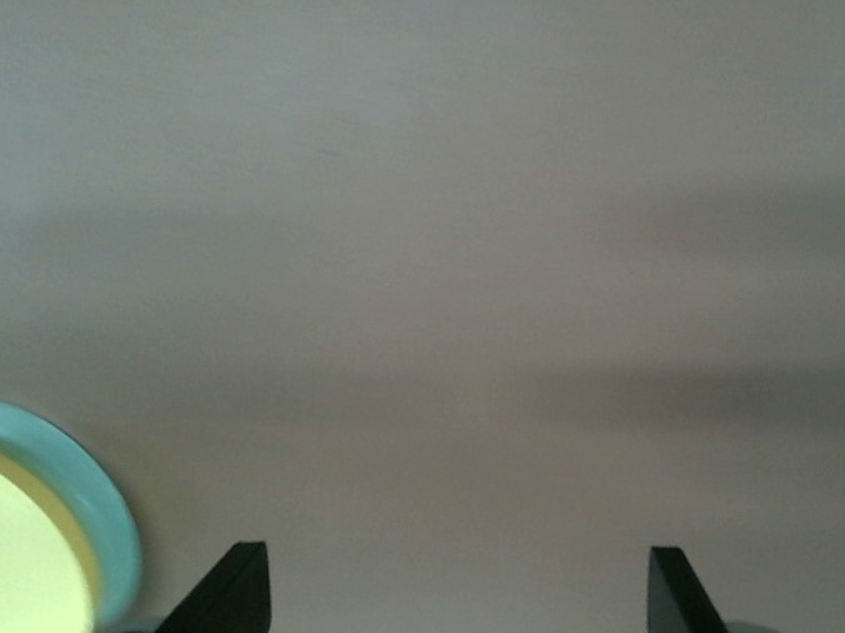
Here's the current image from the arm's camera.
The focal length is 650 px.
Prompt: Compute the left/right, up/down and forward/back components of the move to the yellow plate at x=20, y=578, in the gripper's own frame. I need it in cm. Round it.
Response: left: 27 centimetres, down: 11 centimetres and forward: 20 centimetres

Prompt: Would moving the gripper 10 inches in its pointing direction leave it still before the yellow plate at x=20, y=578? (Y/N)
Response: N

